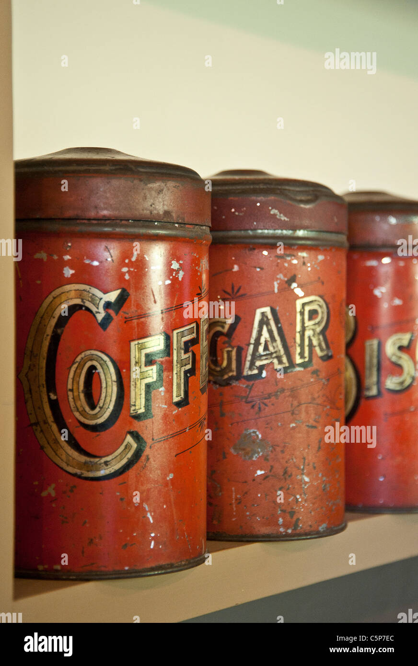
the red metal tin at (109,365) end-to-end length: 21cm.
length of the tin lid at (109,188): 10cm.
the red metal tin at (109,365) width across: 9cm.
the tin rim at (117,228) longest visible dimension: 10cm.
